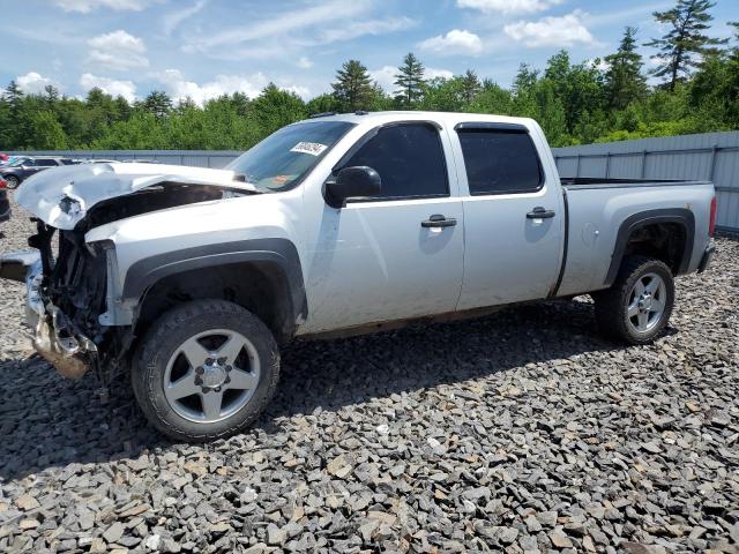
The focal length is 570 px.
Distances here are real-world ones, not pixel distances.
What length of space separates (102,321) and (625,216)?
4.02 m

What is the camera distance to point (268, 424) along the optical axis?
11.8 ft

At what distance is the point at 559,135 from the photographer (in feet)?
168

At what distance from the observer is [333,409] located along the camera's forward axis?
382 centimetres

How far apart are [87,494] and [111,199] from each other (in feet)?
5.04

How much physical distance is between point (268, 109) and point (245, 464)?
6961cm

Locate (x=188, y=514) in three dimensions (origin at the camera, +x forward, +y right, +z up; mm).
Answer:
(2688, -852, -1119)

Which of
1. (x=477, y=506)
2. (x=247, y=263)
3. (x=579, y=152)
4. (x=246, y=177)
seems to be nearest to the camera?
(x=477, y=506)

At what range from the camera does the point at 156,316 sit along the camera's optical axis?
340 centimetres

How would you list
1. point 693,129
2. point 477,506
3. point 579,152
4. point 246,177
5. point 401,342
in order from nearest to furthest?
point 477,506
point 246,177
point 401,342
point 579,152
point 693,129

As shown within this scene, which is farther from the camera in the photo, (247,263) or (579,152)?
(579,152)

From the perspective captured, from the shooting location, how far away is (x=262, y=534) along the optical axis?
2582mm

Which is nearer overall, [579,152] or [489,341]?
[489,341]

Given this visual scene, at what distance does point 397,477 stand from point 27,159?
2988cm

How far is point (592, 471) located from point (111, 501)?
2521 mm

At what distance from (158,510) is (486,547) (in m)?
1.54

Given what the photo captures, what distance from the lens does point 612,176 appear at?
56.4ft

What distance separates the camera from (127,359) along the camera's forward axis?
3.29 m

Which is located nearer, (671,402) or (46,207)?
(46,207)

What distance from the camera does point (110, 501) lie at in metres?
2.78

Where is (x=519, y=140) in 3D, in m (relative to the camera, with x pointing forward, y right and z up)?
(4.53, 1.19, 1.09)

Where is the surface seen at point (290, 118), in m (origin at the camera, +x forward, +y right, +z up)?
(63.78, -8.85, 17.77)

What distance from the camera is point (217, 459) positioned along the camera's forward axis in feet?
10.4
